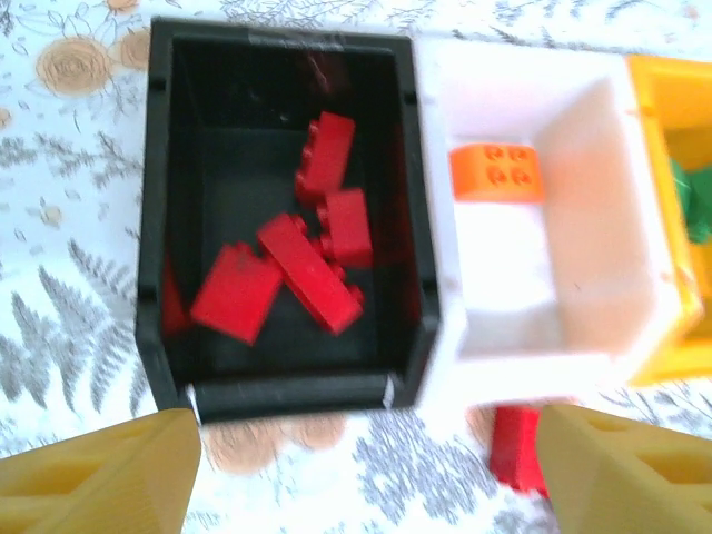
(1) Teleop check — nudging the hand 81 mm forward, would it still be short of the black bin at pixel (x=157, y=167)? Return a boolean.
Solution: true
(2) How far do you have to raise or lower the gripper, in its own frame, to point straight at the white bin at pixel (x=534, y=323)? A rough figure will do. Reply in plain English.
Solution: For the arm to point straight at the white bin at pixel (x=534, y=323), its up/down shift in the tool frame is 8 cm down.
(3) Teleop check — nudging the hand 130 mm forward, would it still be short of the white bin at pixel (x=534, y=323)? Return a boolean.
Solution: true
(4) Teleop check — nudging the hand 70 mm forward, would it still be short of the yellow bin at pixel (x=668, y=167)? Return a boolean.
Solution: true
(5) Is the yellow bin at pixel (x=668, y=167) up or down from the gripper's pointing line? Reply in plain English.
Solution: To aim directly at the yellow bin at pixel (x=668, y=167), the end effector must shift, in its own frame, up.
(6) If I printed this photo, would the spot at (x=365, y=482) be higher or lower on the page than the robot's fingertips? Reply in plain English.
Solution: In the photo, the spot at (x=365, y=482) appears lower than the robot's fingertips.
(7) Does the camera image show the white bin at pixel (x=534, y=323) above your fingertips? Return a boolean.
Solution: True.
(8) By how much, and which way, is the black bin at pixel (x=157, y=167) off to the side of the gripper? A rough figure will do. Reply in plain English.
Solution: I need to move sideways to line up with the black bin at pixel (x=157, y=167), and the move is 8 cm left.
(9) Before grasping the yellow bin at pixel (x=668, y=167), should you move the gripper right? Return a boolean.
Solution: true
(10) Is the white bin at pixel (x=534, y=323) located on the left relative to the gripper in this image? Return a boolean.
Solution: false
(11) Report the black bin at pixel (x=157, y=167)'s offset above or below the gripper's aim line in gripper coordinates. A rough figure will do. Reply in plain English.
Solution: In the end effector's frame, the vertical correction needed to align with the black bin at pixel (x=157, y=167) is 3 cm up.
